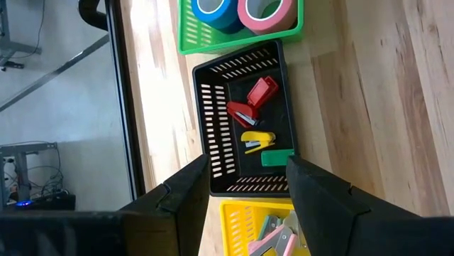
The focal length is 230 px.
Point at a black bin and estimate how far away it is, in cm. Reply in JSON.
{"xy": [212, 121], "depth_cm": 28.5}
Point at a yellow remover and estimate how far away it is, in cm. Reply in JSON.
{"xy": [257, 141], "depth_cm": 27.2}
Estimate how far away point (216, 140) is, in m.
0.285
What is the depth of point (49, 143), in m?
2.411
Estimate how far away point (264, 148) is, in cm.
28.5
